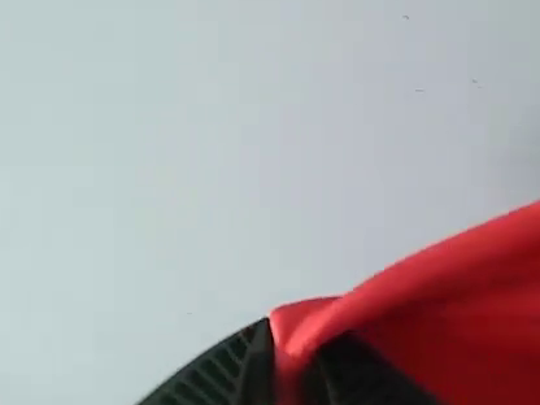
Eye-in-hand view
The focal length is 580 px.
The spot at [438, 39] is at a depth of 301 mm.
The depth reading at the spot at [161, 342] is 396 mm.
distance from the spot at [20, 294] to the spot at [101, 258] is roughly 60 mm
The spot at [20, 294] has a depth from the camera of 381 mm.
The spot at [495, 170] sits 334 mm from the camera.
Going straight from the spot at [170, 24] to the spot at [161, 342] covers 206 mm.
